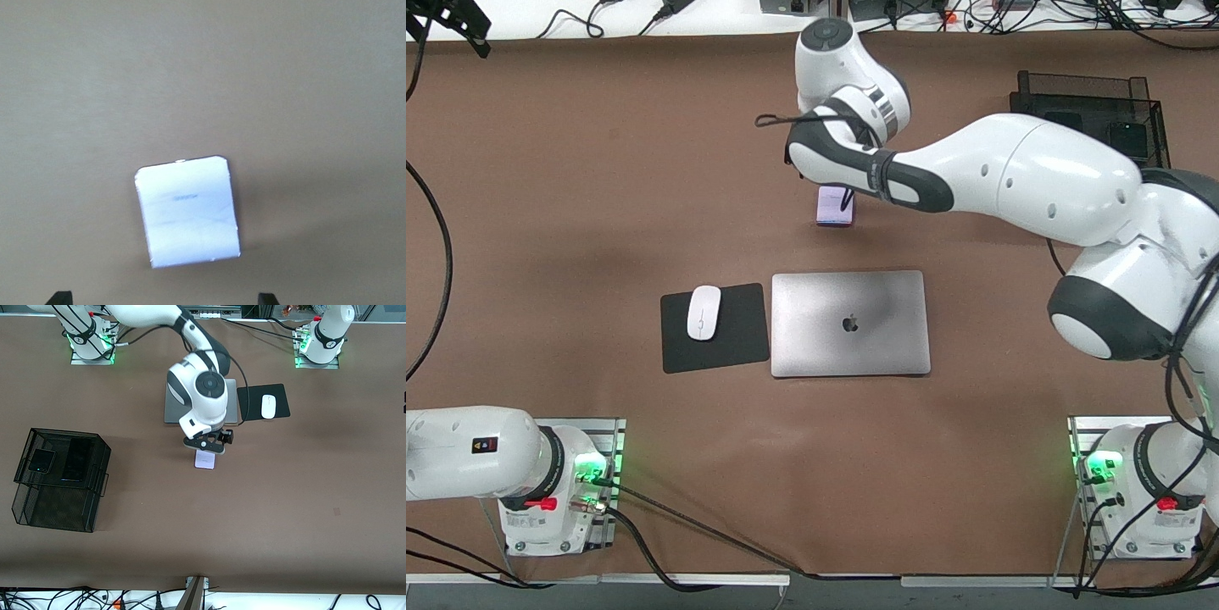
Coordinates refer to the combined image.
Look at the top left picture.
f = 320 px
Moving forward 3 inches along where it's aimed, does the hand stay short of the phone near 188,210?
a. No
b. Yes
b. Yes
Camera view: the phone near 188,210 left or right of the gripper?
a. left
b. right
b. right
